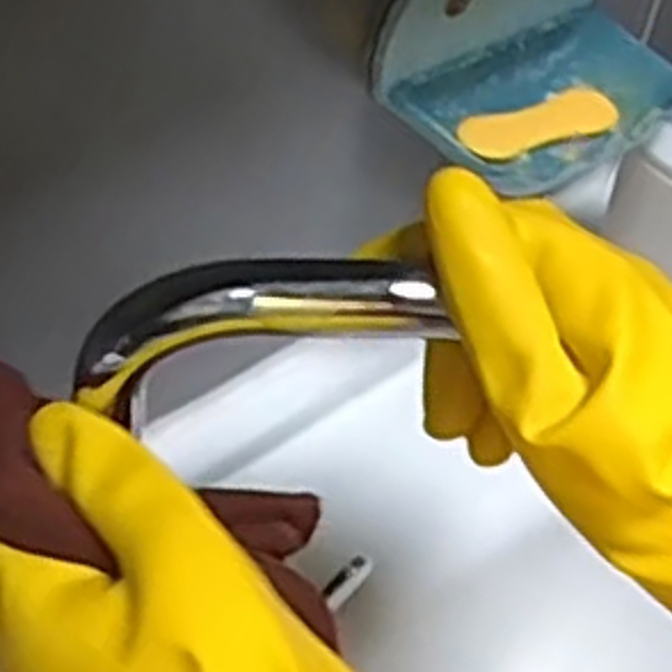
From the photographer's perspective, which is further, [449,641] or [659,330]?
[449,641]

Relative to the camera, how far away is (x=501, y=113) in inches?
22.27

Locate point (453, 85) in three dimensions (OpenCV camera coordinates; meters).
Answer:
(0.051, -0.108, 0.553)

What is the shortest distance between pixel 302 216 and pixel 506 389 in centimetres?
21.7

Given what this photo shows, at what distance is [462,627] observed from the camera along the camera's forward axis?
674 mm

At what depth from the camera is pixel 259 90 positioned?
0.544m

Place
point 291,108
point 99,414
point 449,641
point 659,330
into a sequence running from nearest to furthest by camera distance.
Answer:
1. point 659,330
2. point 99,414
3. point 291,108
4. point 449,641

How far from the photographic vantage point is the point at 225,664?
1.079ft

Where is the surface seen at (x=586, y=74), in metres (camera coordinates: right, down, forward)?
(0.113, -0.118, 0.581)

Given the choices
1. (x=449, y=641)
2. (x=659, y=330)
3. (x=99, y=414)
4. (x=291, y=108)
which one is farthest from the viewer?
(x=449, y=641)

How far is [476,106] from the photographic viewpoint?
56.0 centimetres

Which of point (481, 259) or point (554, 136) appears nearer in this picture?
point (481, 259)

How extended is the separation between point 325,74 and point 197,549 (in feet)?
0.873

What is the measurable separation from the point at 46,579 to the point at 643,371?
175 mm

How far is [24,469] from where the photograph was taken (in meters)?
0.386

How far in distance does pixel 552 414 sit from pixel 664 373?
0.101 feet

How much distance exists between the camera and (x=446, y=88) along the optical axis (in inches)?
21.68

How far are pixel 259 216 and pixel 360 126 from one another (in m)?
0.059

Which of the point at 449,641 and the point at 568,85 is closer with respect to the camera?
the point at 568,85

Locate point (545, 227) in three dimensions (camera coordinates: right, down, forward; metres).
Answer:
(0.058, -0.030, 0.361)

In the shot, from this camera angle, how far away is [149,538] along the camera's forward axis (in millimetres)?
353

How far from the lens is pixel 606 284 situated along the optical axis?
1.149ft

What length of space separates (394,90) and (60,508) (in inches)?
9.08
